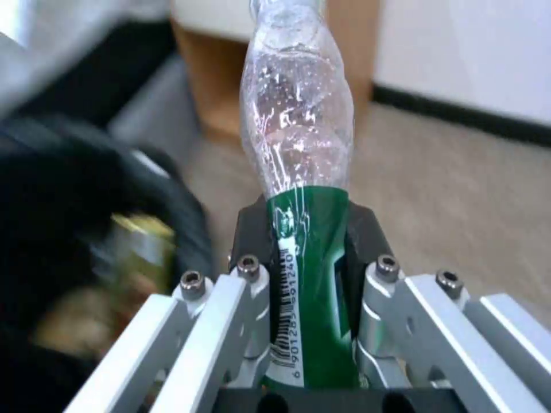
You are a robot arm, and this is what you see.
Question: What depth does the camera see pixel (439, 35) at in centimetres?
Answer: 67.7 centimeters

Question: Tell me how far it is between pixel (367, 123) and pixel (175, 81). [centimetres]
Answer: 54.8 centimeters

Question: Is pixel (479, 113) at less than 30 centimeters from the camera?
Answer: No

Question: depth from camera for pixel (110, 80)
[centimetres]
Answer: 60.6 centimeters

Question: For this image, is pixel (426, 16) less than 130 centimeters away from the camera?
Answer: Yes

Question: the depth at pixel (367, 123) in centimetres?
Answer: 83.0 centimeters

